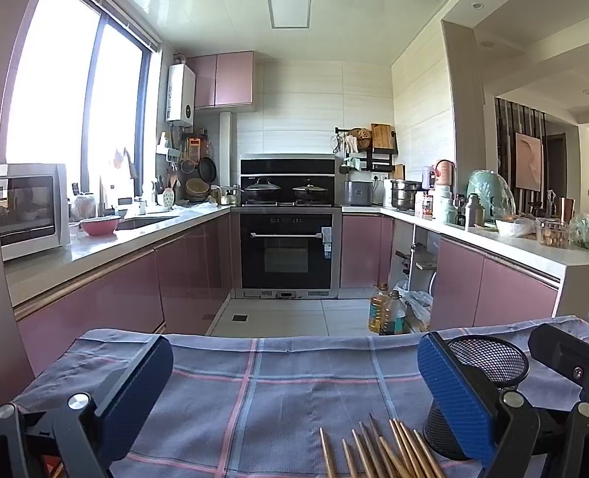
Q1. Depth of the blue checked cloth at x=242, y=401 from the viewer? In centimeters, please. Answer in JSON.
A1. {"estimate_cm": 30}

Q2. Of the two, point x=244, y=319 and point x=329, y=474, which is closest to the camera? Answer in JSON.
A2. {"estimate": "point x=329, y=474"}

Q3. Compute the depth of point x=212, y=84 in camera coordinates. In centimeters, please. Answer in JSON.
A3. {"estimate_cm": 254}

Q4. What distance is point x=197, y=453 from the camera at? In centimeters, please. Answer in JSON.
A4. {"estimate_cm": 22}

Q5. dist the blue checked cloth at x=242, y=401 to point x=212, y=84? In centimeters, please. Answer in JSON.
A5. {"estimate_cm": 287}

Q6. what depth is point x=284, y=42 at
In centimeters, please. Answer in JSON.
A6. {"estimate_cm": 234}

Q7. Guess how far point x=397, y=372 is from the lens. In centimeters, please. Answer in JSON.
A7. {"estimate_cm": 35}

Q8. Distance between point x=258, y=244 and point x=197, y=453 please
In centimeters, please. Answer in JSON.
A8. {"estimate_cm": 230}

